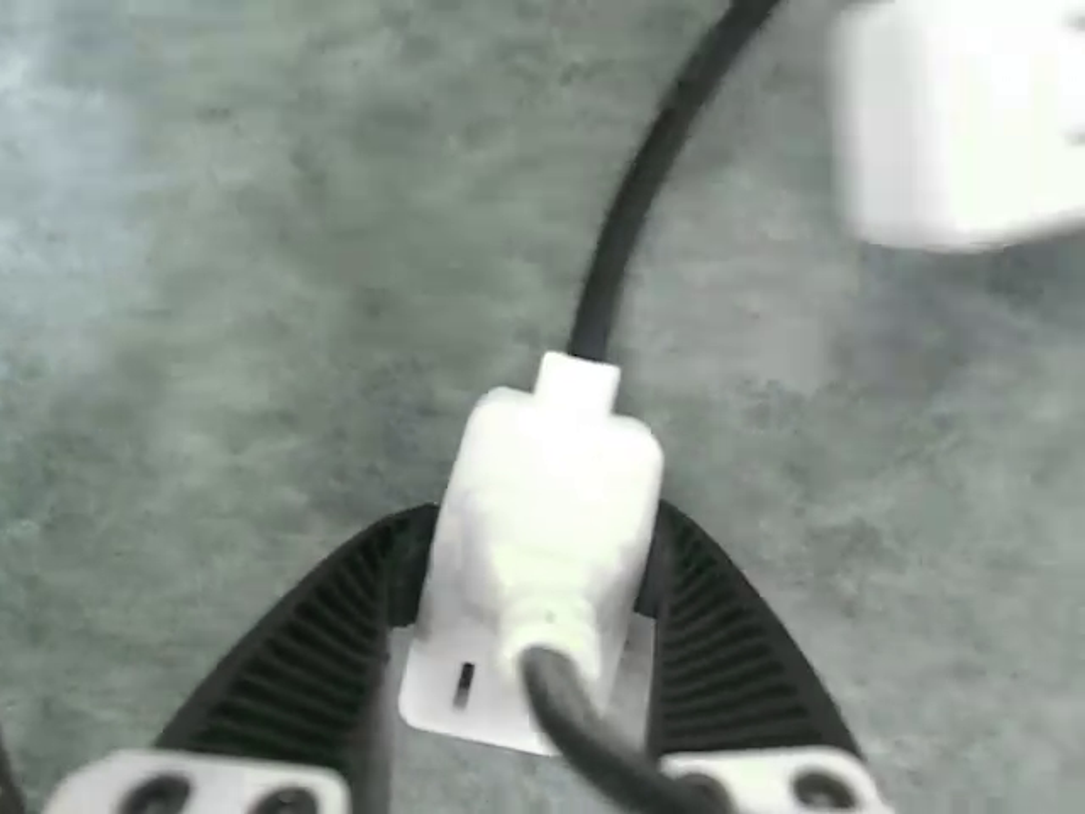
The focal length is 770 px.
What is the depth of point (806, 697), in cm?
8.6
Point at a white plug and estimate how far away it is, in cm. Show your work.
Position in the image: (551, 499)
Opposite edges: (495, 744), (583, 362)
Span in the image = √((583 − 495)² + (744 − 362)²) = 392 px
Real span ≈ 6.2 cm
Distance from the camera = focal length × real span / span in the image = 770 × 6.2 / 392 = 12.2 cm
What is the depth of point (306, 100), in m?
0.115
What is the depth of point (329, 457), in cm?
13.1
